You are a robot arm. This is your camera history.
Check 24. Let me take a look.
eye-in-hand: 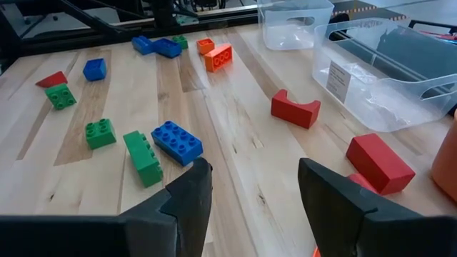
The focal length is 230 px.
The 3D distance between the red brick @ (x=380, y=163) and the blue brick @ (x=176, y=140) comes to 22.6 centimeters.
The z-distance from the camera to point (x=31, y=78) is 47.0 centimeters.
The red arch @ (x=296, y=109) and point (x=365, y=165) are 10.9 centimeters apart.
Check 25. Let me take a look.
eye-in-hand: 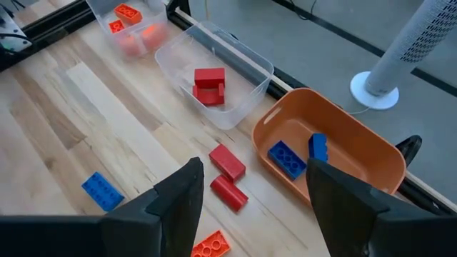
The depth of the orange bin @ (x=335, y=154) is 41.1 centimeters.
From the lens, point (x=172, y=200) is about 6.8 centimeters away.
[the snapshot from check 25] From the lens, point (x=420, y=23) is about 103.3 centimeters away.
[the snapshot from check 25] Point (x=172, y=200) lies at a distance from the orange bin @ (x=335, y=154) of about 39.8 centimeters.
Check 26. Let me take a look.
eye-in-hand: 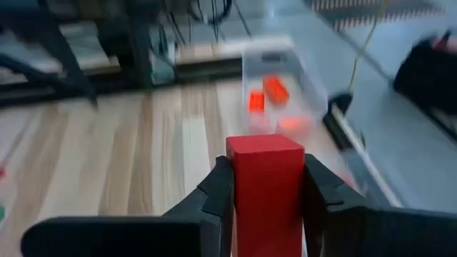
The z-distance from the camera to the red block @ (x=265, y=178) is 8.9 centimeters.
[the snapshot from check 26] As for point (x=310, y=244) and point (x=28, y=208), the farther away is point (x=28, y=208).
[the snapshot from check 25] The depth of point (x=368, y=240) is 6.3 centimeters.
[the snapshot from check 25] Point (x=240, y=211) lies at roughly 37.7 centimeters from the camera.
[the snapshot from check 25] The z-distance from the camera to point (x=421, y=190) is 37.4 centimeters.
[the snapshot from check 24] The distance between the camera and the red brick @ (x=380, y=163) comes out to 23.3 centimeters.
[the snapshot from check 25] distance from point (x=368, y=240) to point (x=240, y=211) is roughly 33.1 centimeters
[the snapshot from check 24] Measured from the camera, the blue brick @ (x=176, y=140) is 28.1 centimeters away.
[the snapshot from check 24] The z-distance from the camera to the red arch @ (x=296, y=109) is 31.3 centimeters.
